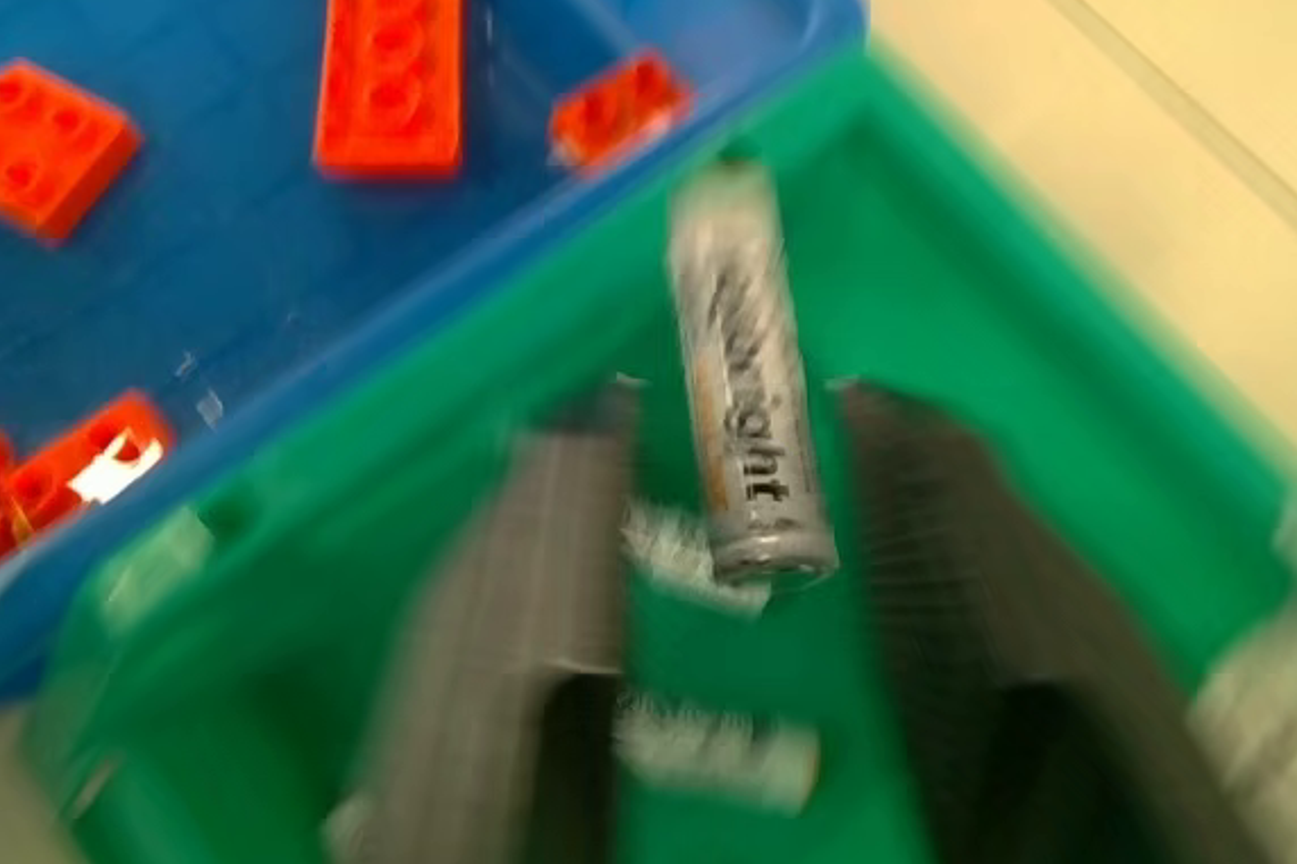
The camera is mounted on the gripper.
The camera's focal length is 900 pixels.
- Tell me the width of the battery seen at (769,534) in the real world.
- 0.6 inches
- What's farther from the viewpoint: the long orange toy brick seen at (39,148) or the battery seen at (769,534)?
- the long orange toy brick
